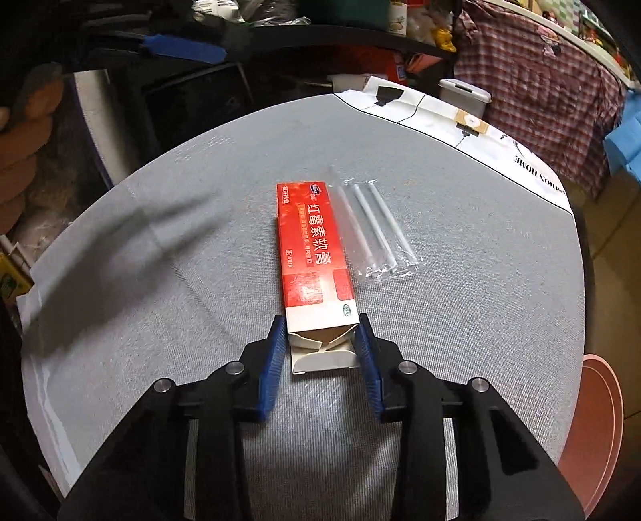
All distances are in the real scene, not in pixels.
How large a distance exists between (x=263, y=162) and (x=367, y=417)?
23.3 centimetres

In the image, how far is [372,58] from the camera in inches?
20.23

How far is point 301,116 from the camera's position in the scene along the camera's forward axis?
29.3 cm

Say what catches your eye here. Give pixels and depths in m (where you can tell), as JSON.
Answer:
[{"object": "clear plastic wrapper", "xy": [371, 229]}, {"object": "grey table cover", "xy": [160, 281], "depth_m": 0.147}, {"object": "pink basin", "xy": [593, 433]}]

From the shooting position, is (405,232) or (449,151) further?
(449,151)

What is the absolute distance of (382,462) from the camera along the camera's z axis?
86 millimetres

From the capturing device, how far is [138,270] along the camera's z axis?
0.151 meters

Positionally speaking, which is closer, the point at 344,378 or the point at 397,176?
the point at 344,378

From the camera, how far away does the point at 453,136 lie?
11.75 inches

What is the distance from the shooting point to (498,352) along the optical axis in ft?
0.376

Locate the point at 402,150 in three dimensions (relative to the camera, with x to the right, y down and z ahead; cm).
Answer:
(9.6, -13.1, 25.7)

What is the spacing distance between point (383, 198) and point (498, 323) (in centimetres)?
13.5

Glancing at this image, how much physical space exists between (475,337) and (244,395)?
0.431ft

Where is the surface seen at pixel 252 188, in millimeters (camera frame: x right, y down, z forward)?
(-60, -65, 205)

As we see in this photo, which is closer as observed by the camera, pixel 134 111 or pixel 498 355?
pixel 498 355

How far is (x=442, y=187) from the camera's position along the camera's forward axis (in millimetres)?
214

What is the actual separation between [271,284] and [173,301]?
6.7cm

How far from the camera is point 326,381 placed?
0.114 metres
